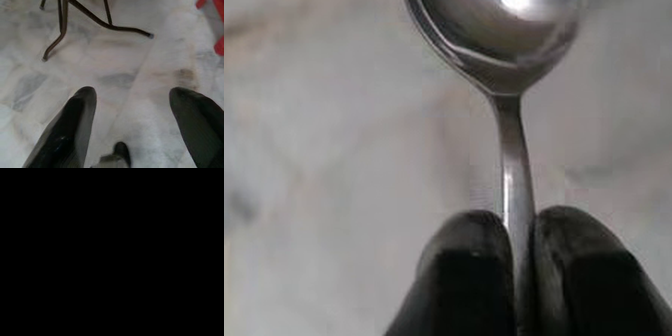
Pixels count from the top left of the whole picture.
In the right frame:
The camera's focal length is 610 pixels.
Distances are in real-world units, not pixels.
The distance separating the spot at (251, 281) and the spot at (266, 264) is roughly 28 mm.
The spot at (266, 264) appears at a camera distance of 752 mm.
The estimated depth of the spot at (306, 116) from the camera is 801 mm.
